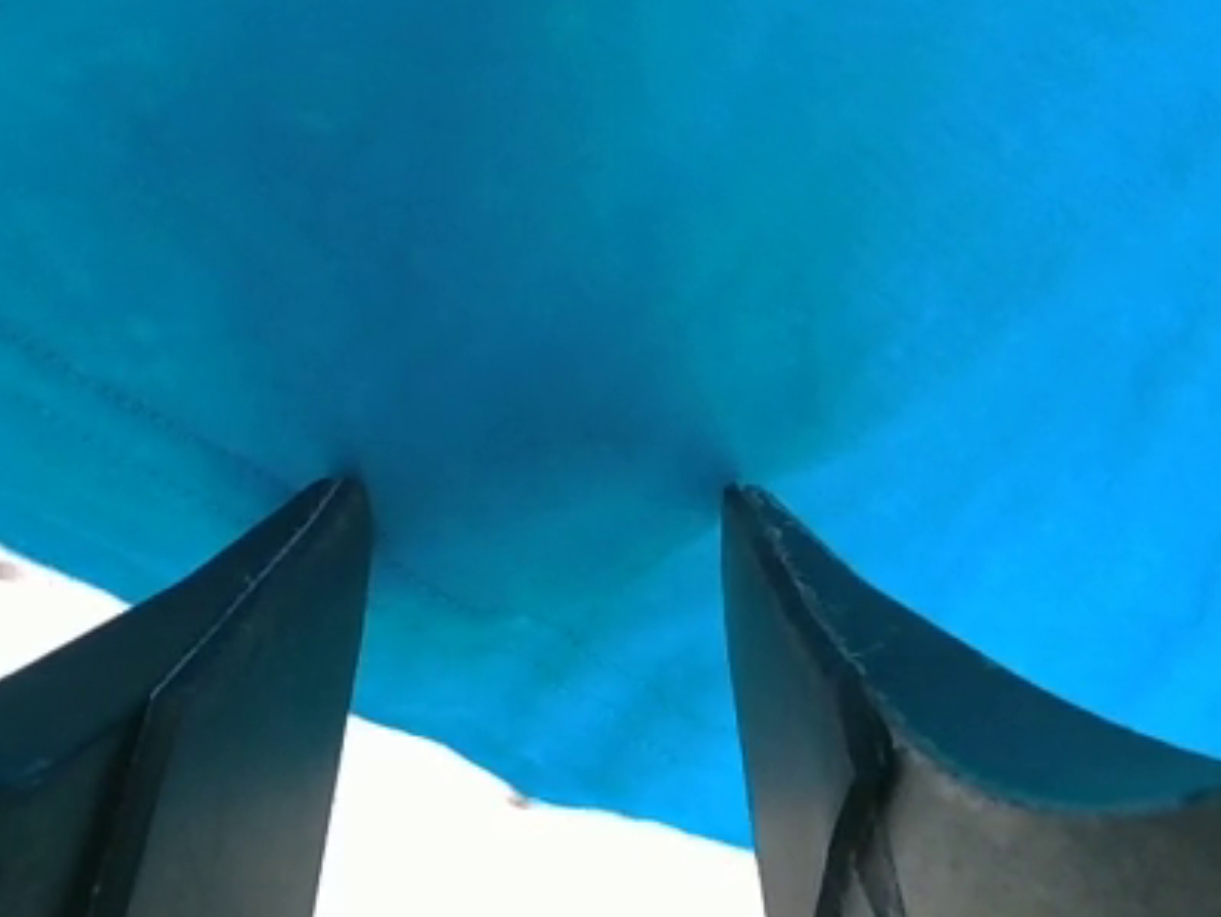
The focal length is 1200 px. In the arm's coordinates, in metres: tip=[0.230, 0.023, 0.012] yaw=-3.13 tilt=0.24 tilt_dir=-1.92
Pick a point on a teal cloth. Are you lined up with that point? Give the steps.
Teal cloth: at (559, 47)
Where the gripper would land: (540, 475)
Gap right in the image ≈ 0.004 m
Gap up in the image ≈ 0.058 m
Image right, in the arm's axes = (cos(yaw), sin(yaw)) = (cos(-3.13), sin(-3.13)) = (-1.000, -0.012)
Image up, in the arm's axes = (-sin(yaw), cos(yaw)) = (0.012, -1.000)
Move = gap right × image right + gap up × image up = 0.004 × (-1.000, -0.012) + 0.058 × (0.012, -1.000) = (-0.003, -0.058) m
Target = tip + move = (0.230, 0.023) + (-0.003, -0.058) = (0.227, -0.035) m
Distance to move = √((-0.003)² + (-0.058)²) = 0.058 m
Lined up (within 0.02 m)? 0.058 ≥ 0.02, so no
